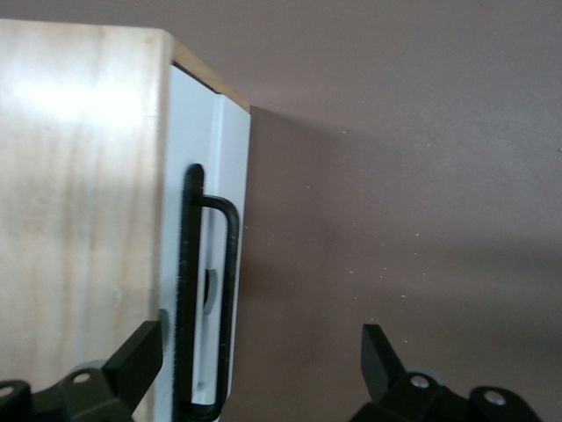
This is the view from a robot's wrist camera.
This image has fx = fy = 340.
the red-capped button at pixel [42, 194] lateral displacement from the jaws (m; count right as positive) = Not in frame.
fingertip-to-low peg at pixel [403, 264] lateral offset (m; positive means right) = Can't see any low peg.
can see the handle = Yep.
